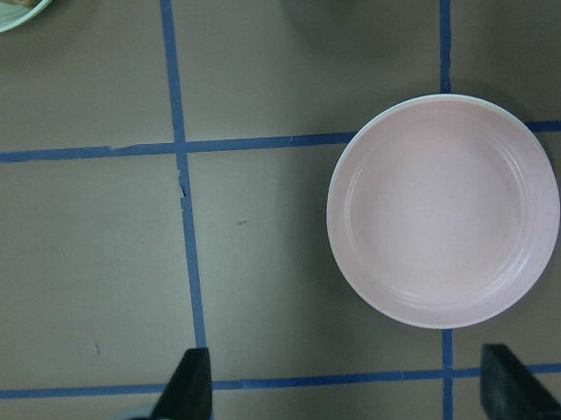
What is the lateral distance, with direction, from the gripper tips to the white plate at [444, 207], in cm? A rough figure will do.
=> right: 11
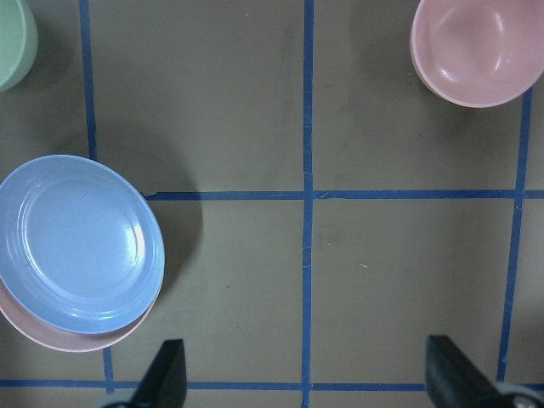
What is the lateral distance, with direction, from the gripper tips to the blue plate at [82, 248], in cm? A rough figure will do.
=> left: 24
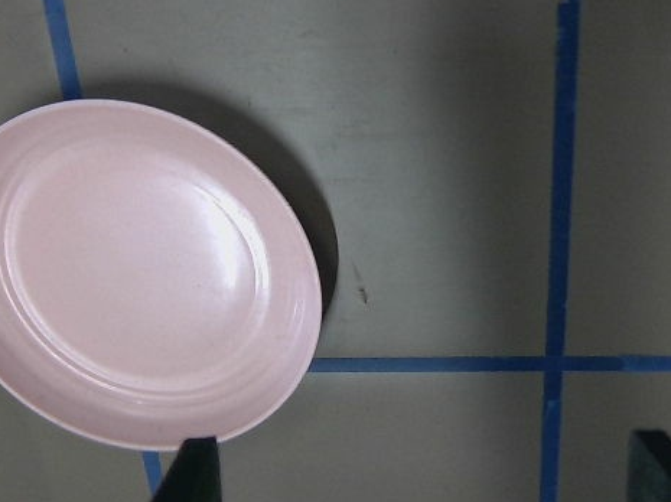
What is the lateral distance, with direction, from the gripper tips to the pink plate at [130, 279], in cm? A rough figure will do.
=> left: 14
